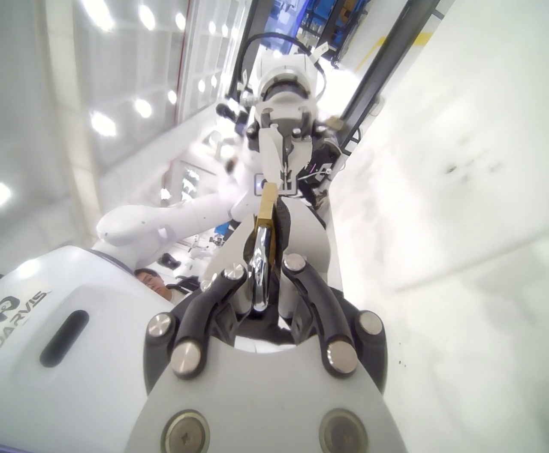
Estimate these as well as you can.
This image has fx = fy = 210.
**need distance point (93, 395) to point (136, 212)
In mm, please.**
Roughly 315mm.

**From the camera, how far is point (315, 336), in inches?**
Roughly 2.6in.

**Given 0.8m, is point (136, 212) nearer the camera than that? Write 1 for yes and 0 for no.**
1

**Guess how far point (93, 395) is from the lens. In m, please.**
Roughly 0.221m.

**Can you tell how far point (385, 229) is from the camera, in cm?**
Roughly 29.4cm.

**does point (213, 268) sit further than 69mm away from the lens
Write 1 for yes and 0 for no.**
1

